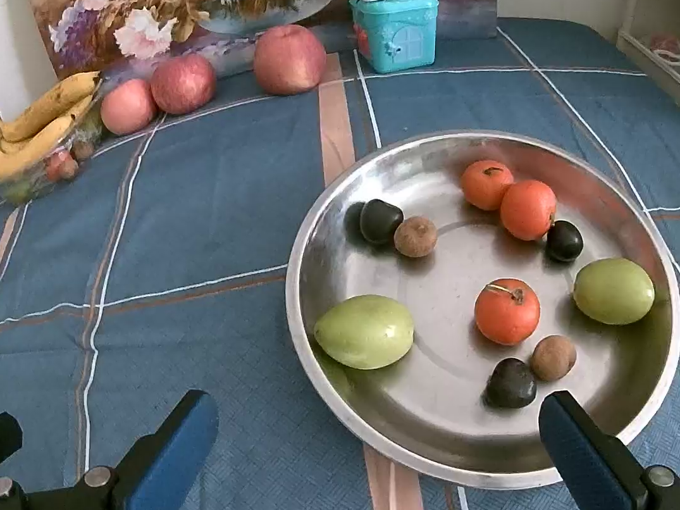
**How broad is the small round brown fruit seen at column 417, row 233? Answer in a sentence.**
A grasp on the small round brown fruit seen at column 417, row 233 requires a jaw opening of about 0.025 m.

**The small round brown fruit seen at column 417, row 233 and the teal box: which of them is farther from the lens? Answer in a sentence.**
In this photo, of the small round brown fruit seen at column 417, row 233 and the teal box, the more distant one is the teal box.

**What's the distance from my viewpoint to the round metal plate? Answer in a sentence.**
From the viewpoint of this photo, the round metal plate is 0.194 m away.

